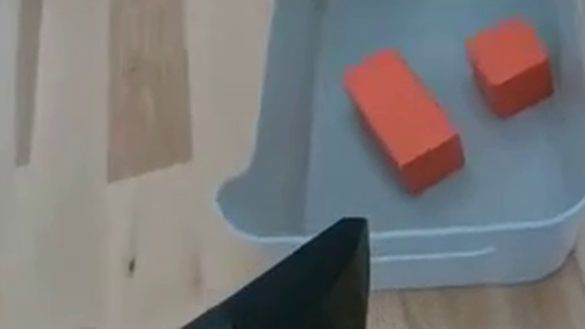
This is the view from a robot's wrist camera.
How much distance separates the camera from pixel <220, 151>? Round it.
Pixel <220, 151> has a depth from the camera of 0.37 m.
Estimate the distance between the camera and pixel <151, 102>. Round it.
From the lens, pixel <151, 102> is about 0.40 m away.
Report the depth value at pixel <93, 91>. Round it.
Pixel <93, 91> lies at roughly 0.41 m from the camera.
From the camera's point of view, is pixel <489, 280> more than 0.47 m away?
No
How long would a straight line from pixel <151, 102> to pixel <220, 151> be? Round it.
The Euclidean distance from pixel <151, 102> to pixel <220, 151> measures 0.06 m.
Quick one: how much further out is pixel <121, 5> than pixel <502, 13>? Round it.
Relative to pixel <502, 13>, pixel <121, 5> is further back by 0.09 m.
